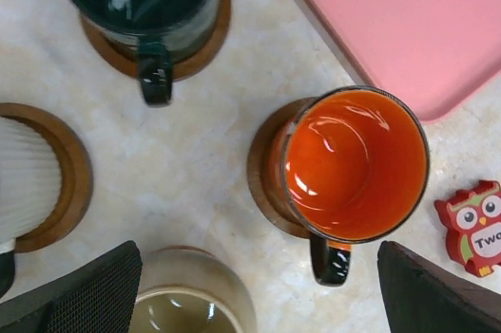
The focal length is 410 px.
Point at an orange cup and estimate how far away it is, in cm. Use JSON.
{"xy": [348, 152], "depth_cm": 31.3}
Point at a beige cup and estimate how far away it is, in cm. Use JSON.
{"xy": [194, 327], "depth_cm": 32.2}
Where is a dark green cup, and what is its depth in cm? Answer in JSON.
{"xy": [152, 9], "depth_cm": 29.4}
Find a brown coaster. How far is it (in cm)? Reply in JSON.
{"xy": [116, 56], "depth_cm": 29.4}
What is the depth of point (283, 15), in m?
0.31
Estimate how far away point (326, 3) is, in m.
0.31
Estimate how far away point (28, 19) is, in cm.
29.6
